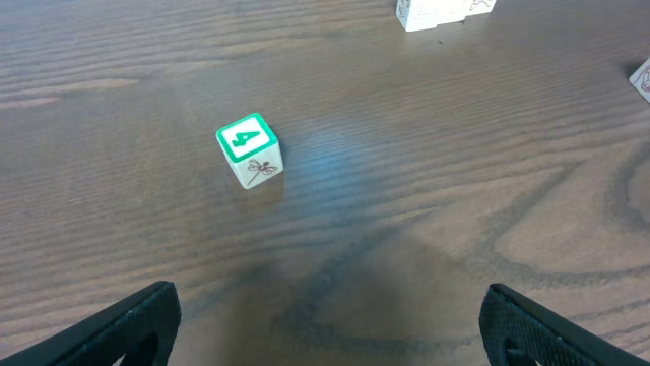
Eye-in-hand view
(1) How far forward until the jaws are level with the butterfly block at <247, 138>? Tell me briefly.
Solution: 5 in along the approach axis.
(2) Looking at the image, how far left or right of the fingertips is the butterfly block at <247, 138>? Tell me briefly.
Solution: Something like 2 in to the left.
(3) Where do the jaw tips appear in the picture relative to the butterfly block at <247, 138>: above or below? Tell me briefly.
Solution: In the picture, the jaw tips are below the butterfly block at <247, 138>.
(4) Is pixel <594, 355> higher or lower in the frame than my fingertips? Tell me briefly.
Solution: Pixel <594, 355> is lower in the frame.
